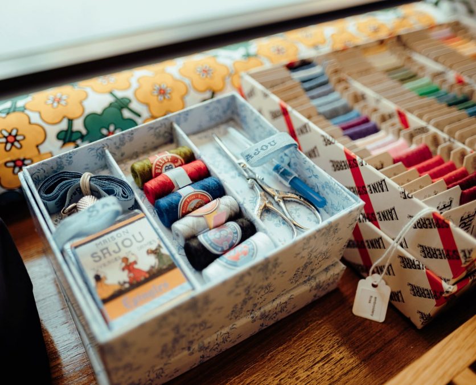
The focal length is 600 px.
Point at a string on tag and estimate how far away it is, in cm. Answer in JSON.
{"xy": [396, 244], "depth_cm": 34.9}
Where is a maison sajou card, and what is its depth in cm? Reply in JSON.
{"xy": [128, 267], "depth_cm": 30.8}
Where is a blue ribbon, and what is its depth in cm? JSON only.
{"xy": [72, 191], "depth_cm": 34.5}
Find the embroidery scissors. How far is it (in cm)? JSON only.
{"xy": [271, 192], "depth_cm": 36.6}
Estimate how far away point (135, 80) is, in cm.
45.5
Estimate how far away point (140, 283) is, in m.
0.303
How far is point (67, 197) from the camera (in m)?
0.342
